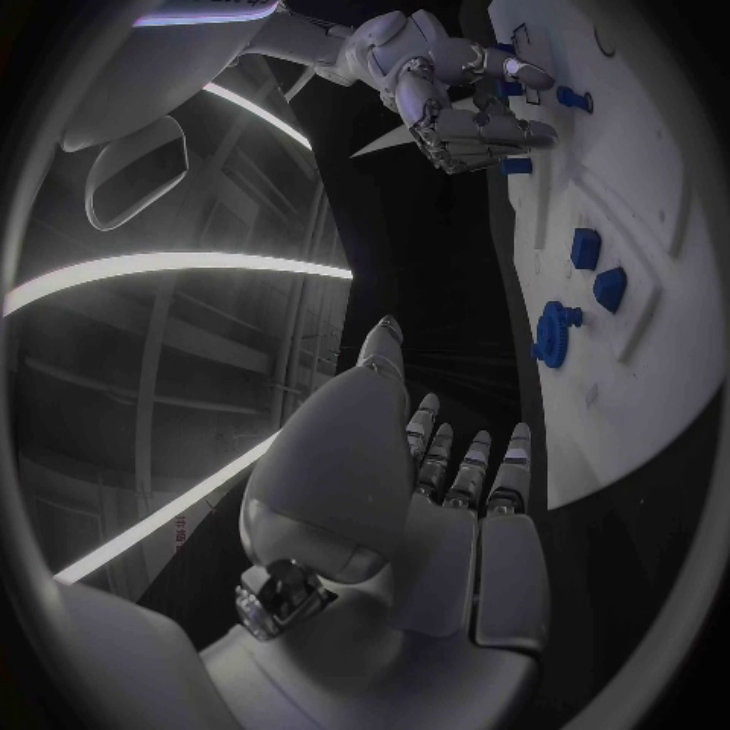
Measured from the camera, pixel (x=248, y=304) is 2.475m away.
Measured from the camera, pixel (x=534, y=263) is 0.239m away.
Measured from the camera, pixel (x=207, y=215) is 1.666m away.
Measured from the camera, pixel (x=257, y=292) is 2.588m away.
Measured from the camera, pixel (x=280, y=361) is 2.682m away.
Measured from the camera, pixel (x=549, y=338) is 0.181m away.
